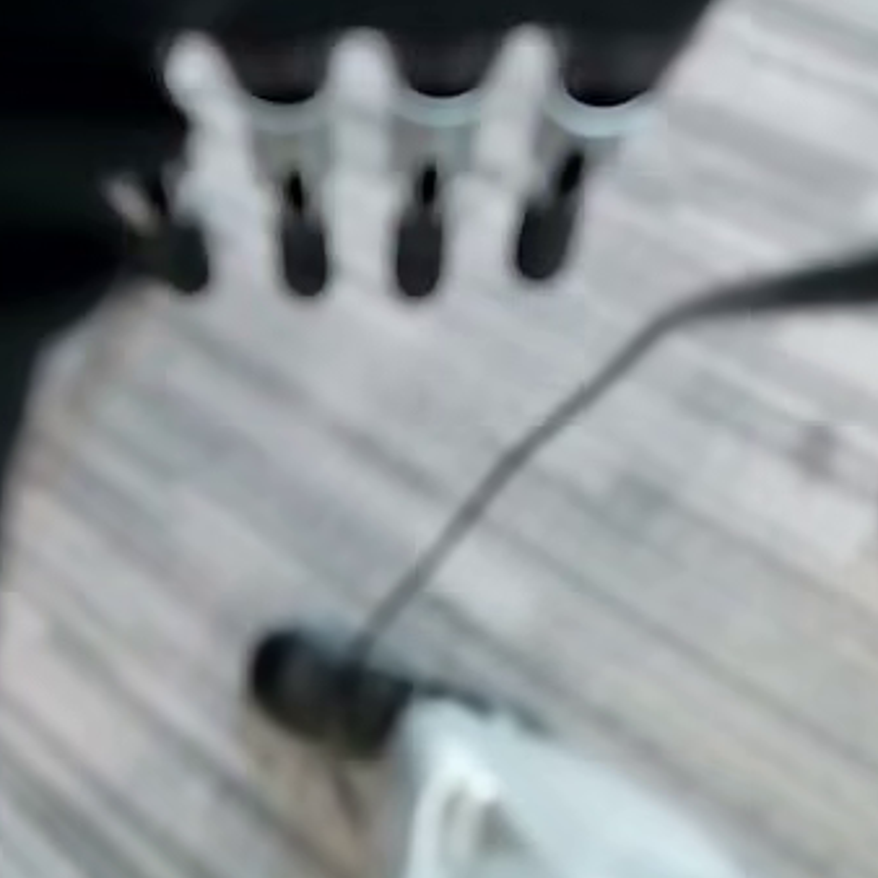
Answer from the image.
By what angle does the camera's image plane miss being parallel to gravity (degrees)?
72°
